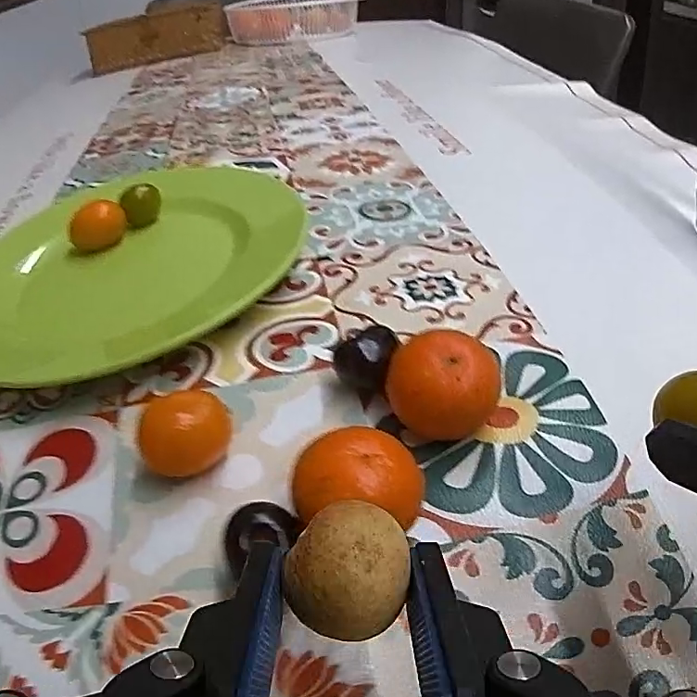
* **the green plate depth value:** 27.7cm.
* **width of the round tan-brown fruit at (348, 568):** 2.5cm.
* **the brown box at (193, 29) depth estimate:** 82.9cm.
* **which nearer the patterned table runner vs the round tan-brown fruit at (348, 568):** The round tan-brown fruit.
